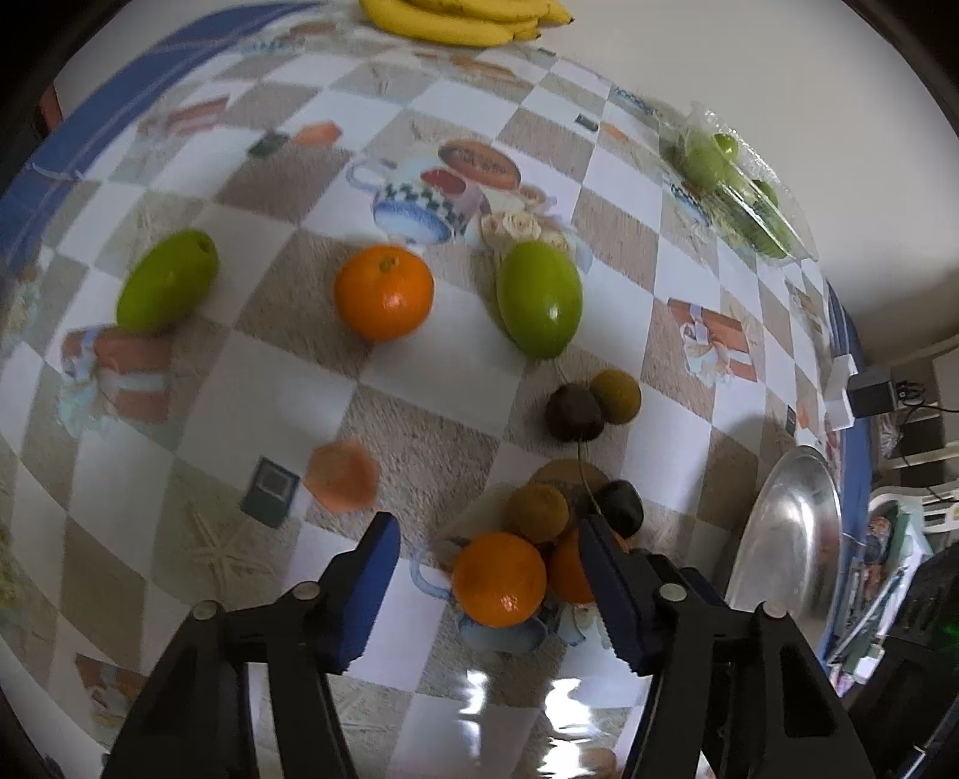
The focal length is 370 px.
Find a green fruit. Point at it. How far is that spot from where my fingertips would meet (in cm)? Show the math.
Where the fingertips would meet: at (485, 517), depth ≈ 13.1 cm
Green fruit: at (537, 282), depth ≈ 14.1 cm
Ahead = object depth - fingertip depth = 14.1 - 13.1 = 1.0 cm
Right of the fingertips ≈ 2.1 cm
Down from the fingertips ≈ -9.1 cm
Distance = sqrt(ahead^2 + right^2 + down^2) = sqrt(1.0^2 + 2.1^2 + (-9.1)^2) = 9.4 cm
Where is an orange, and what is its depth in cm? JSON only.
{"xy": [384, 285], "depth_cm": 12.2}
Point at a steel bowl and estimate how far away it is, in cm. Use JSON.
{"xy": [787, 558], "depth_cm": 22.0}
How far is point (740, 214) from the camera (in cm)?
25.0
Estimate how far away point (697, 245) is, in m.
0.232
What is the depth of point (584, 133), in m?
0.218
